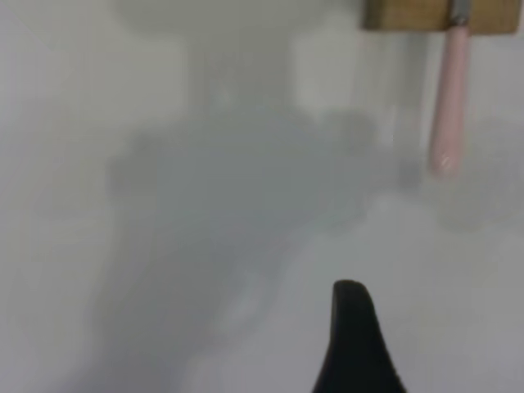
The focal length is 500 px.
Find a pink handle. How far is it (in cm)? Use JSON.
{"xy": [448, 127], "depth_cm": 21.6}
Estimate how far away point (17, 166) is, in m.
0.253
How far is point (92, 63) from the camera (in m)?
0.244
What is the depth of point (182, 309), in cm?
28.2
